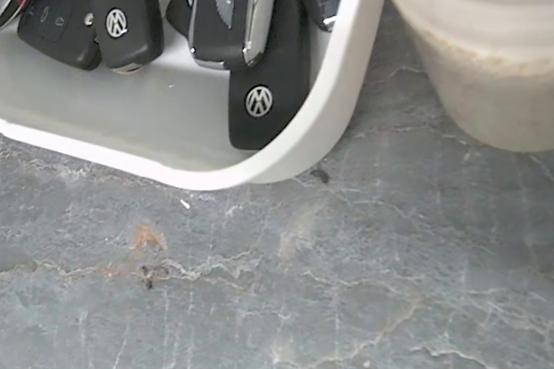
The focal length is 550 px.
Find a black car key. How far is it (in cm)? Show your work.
Location: (268, 89)
Edge pixels: (233, 146), (306, 18)
Span in the image = sqrt((306 - 233)^2 + (146 - 18)^2) = 147 px
Actual span: about 5.8 cm
Distance from the camera = focal length * actual span / span in the image = 550 * 5.8 / 147 = 21.7 cm
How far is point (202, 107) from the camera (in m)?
0.257
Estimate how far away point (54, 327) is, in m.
0.268
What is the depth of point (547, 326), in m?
0.180
